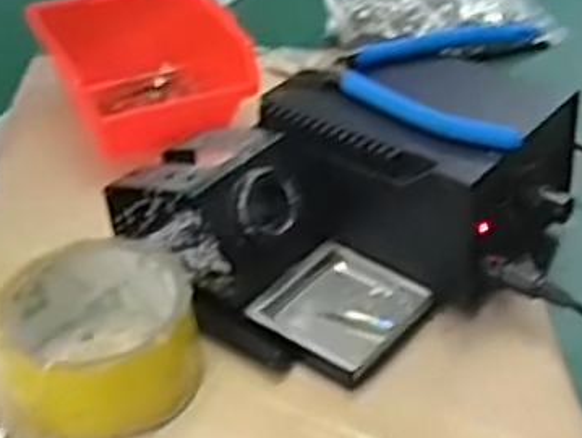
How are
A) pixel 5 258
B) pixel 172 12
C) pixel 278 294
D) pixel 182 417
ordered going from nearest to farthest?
pixel 182 417 < pixel 278 294 < pixel 5 258 < pixel 172 12

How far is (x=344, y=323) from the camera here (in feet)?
1.559

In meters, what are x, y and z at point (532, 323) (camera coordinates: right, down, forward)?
(0.125, 0.054, 0.480)

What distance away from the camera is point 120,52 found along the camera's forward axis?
652 mm

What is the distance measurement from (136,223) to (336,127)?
5.04 inches

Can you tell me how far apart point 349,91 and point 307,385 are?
0.153 metres

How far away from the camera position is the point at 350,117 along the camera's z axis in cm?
48.5

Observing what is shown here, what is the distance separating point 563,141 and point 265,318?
19.1 centimetres

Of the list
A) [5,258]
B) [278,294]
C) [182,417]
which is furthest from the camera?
[5,258]

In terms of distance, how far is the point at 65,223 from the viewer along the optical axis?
0.579 m

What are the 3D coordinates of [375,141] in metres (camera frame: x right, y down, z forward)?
(0.042, -0.038, 0.472)

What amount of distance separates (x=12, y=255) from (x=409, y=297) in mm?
227

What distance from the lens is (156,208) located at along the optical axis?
54.0 cm

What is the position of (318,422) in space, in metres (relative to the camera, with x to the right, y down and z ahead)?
(0.013, 0.095, 0.440)

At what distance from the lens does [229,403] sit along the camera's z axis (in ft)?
1.472

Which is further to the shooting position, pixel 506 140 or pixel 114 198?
pixel 114 198

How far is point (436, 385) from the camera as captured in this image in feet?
1.505

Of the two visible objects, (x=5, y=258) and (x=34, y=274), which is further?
(x=5, y=258)

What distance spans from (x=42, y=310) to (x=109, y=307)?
36 millimetres

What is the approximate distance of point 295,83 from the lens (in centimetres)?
51.7

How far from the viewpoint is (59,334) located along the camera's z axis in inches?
18.78

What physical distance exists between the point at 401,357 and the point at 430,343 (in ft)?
0.058
